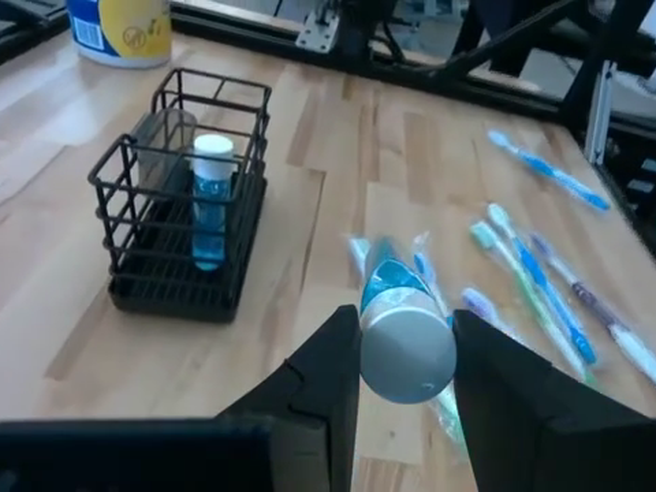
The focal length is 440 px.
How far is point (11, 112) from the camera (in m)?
0.415
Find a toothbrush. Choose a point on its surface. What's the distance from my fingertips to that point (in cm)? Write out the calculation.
Where the fingertips would meet: at (404, 327), depth ≈ 11.0 cm
Toothbrush: at (537, 163), depth ≈ 57.3 cm
Ahead = object depth − fingertip depth = 57.3 − 11.0 = 46.3 cm
Right of the fingertips ≈ 21.7 cm
Down from the fingertips ≈ -13.2 cm
Total distance = √(ahead² + right² + down²) = √(46.3² + 21.7² + (-13.2)²) = 52.8 cm
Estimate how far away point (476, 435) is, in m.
0.083
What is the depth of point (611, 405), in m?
0.062
